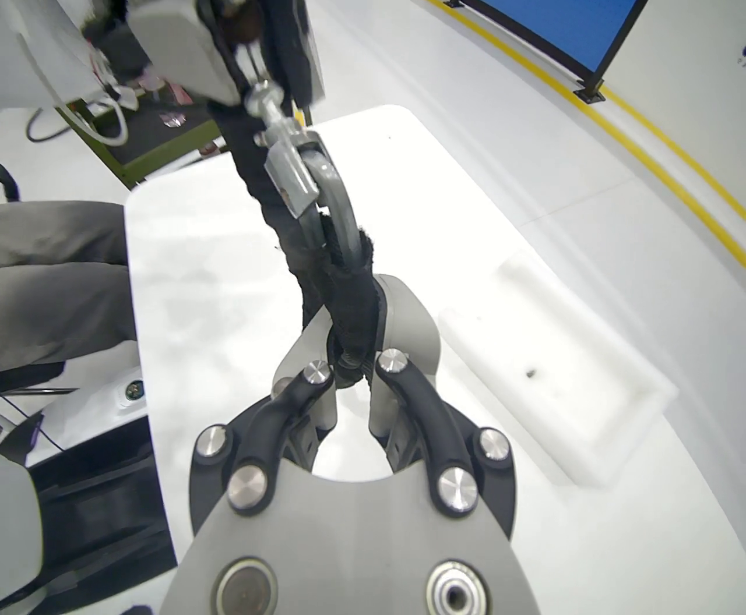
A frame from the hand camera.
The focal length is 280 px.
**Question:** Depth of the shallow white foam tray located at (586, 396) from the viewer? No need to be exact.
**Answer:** 0.33 meters

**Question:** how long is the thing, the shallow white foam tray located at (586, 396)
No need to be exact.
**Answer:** 0.25 meters

